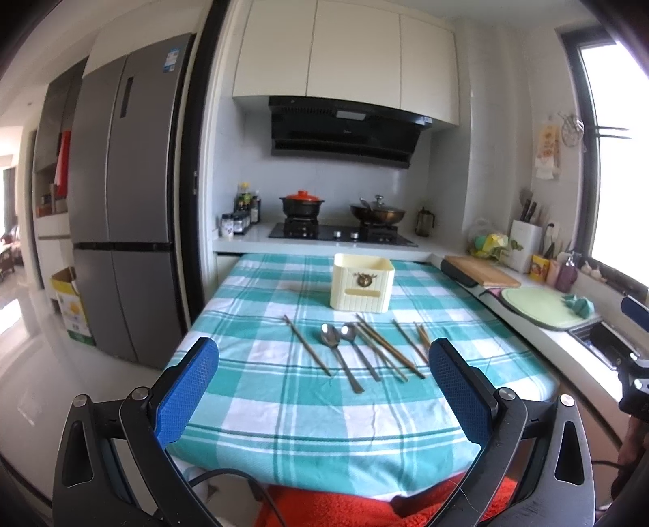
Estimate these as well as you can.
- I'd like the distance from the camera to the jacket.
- I'd need a view that shows the jacket, and this one doesn't.
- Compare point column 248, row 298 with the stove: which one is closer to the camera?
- Point column 248, row 298.
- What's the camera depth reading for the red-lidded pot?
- 1276 millimeters.
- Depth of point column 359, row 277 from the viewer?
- 642 millimeters.
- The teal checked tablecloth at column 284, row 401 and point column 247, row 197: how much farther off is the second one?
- 1058 millimeters.
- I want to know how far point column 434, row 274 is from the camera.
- 1014 millimeters.
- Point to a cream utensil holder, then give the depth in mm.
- column 362, row 287, 651 millimeters
